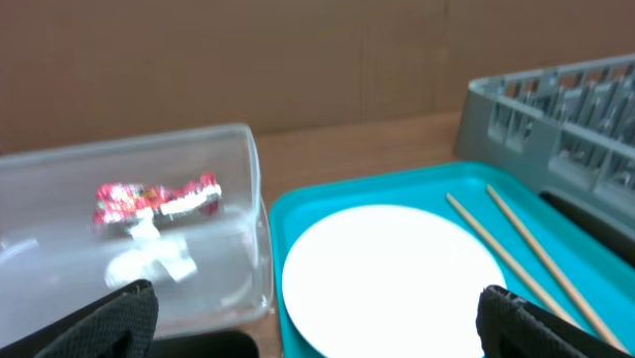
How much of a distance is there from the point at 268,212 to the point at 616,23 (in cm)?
72.7

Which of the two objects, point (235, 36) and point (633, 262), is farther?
point (235, 36)

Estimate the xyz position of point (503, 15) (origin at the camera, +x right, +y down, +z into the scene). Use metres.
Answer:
(0.322, -0.283, 0.573)

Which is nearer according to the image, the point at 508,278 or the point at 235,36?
the point at 508,278

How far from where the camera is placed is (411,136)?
0.573 metres

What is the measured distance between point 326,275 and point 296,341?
6.7 cm

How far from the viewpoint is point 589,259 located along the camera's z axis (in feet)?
1.021

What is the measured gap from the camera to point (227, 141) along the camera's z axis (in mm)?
383

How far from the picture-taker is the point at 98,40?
0.508 metres

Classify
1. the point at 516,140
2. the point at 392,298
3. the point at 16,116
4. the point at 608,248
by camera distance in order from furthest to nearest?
the point at 16,116 → the point at 516,140 → the point at 608,248 → the point at 392,298

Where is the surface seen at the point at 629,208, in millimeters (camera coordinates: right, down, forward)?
(283, 27, 299)

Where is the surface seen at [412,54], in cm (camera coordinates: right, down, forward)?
(16.6, -21.8, 58.4)

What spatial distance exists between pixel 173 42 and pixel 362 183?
36.9 centimetres

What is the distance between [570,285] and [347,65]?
1.453ft

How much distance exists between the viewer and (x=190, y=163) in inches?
15.31

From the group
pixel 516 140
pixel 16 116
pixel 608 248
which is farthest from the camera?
pixel 16 116

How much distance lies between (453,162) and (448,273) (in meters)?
0.232

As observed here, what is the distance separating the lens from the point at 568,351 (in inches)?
2.43

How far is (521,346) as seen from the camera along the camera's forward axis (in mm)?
76

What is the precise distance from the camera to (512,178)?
1.340 feet

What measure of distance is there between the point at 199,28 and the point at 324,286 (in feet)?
1.430

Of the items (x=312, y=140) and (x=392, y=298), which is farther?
(x=312, y=140)

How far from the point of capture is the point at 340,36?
0.552 metres
